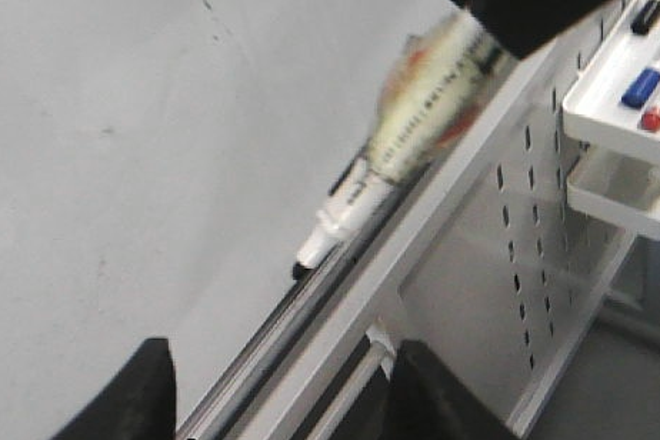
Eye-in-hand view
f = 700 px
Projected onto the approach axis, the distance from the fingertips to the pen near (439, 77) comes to 81 mm.
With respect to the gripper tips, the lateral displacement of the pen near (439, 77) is 42 mm to the right.
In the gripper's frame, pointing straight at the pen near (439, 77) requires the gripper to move up.
